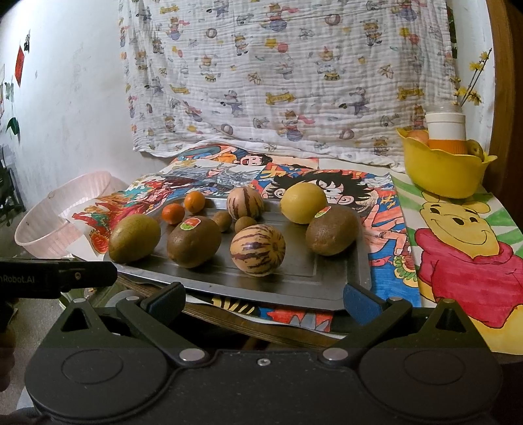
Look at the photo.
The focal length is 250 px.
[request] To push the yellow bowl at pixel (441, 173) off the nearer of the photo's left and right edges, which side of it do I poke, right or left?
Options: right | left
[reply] left
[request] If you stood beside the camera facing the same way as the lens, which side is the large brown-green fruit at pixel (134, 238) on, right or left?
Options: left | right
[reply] left
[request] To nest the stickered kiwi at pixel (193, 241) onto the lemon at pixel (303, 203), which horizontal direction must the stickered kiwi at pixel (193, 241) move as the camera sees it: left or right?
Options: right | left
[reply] right
